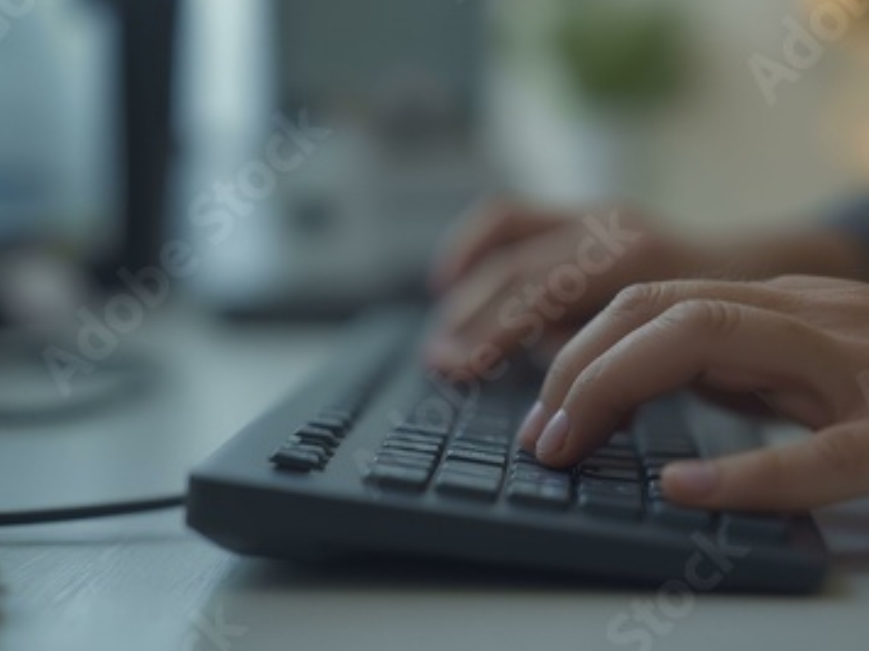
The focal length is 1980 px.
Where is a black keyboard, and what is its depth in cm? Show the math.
Pixel: (483, 483)
Endpoints: (209, 458), (816, 532)
Size in pixels = sqrt((816 - 209)^2 + (532 - 458)^2) = 611 px
Actual size: about 16.0 cm
Depth = focal length * actual size / size in pixels = 1980 * 16.0 / 611 = 51.8 cm
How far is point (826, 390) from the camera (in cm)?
55.3
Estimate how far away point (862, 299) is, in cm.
58.1
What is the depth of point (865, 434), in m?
0.535
